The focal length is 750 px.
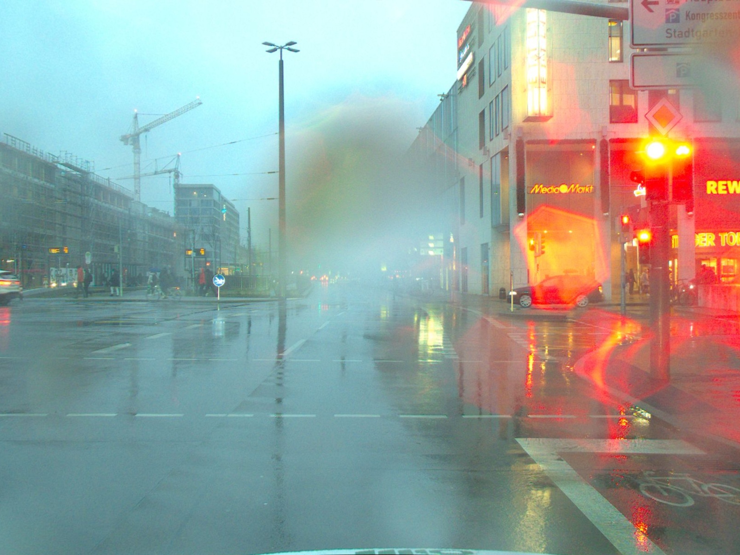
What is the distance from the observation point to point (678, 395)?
9767mm

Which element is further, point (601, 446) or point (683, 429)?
point (683, 429)

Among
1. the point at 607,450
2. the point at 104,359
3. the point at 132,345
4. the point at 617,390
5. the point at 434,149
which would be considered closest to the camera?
the point at 607,450

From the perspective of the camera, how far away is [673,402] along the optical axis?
8.90 meters

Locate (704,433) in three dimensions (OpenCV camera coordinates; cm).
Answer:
(324, 144, 722)

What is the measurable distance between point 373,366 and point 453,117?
18.8 meters

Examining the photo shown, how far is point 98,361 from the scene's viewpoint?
12.4 metres

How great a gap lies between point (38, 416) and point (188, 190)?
105 feet

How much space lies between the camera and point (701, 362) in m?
12.3

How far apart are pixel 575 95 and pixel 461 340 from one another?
46.4 m

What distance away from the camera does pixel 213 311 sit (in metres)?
39.1

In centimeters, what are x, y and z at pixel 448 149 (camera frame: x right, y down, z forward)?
(590, -918, 5614)

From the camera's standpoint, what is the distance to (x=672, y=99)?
1061 cm

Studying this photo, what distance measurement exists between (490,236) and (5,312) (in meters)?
30.6

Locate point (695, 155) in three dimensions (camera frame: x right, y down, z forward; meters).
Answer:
(19.77, -7.05, 45.13)

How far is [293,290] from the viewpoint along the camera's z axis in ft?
172

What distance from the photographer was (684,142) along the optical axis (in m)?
45.1

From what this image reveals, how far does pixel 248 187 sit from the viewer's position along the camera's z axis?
39345mm

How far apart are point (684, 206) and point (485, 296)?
53.5 feet

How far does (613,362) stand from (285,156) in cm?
3532

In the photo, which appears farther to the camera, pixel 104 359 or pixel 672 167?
pixel 672 167

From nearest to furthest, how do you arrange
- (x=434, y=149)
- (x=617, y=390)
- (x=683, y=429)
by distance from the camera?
1. (x=683, y=429)
2. (x=617, y=390)
3. (x=434, y=149)
